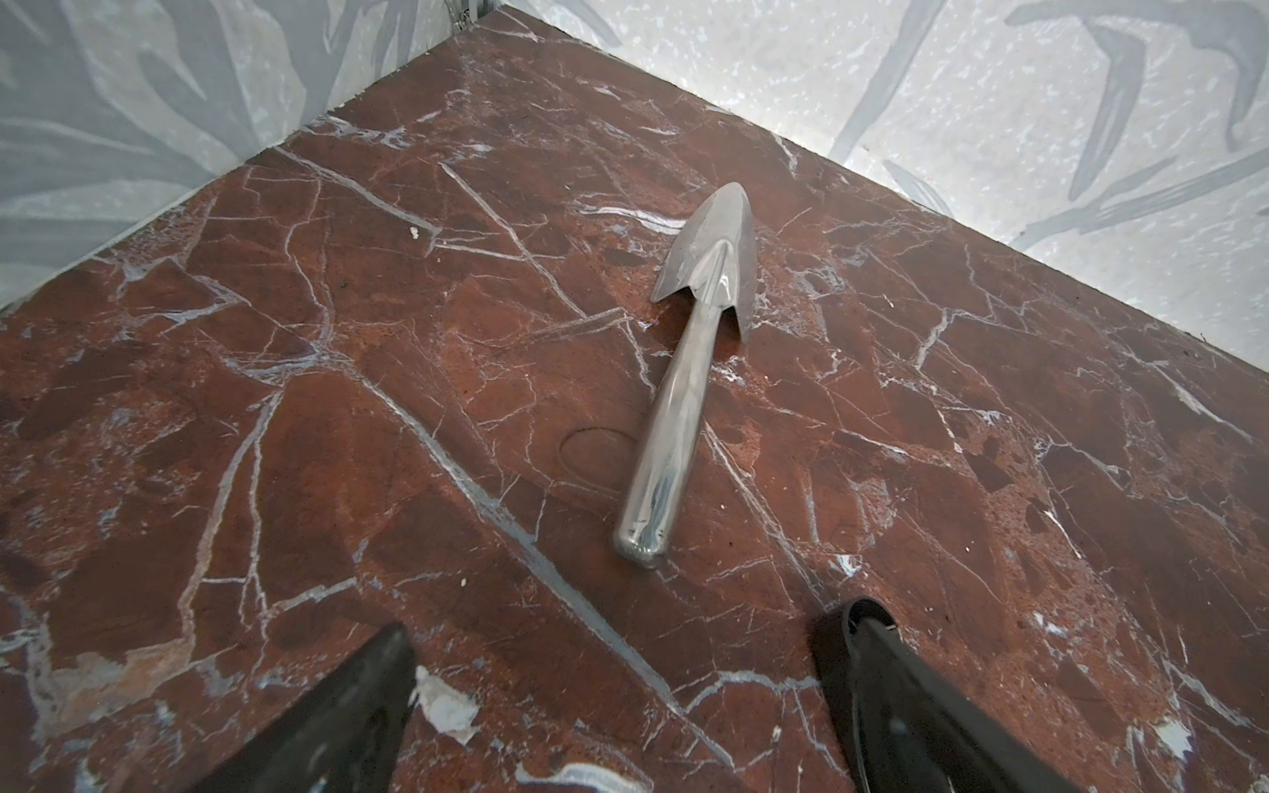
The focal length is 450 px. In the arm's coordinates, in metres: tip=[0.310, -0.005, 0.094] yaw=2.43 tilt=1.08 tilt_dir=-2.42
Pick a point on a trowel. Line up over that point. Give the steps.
Trowel: at (711, 262)
Going straight down, the gripper lands at: (570, 682)
Offset right in the picture ~ 0.066 m
Offset up in the picture ~ 0.197 m
Picture right, in the arm's axes = (cos(yaw), sin(yaw)) = (cos(2.43), sin(2.43)) = (-0.757, 0.653)
Picture up, in the arm's axes = (-sin(yaw), cos(yaw)) = (-0.653, -0.757)
Move = offset right * picture right + offset up * picture up = 0.066 * (-0.757, 0.653) + 0.197 * (-0.653, -0.757) = (-0.179, -0.106) m
Goal = tip + move = (0.310, -0.005) + (-0.179, -0.106) = (0.131, -0.111) m
Length of the move = sqrt((-0.179)**2 + (-0.106)**2) = 0.208 m
Lined up already (within 0.02 m)? 0.208 >= 0.02, so no
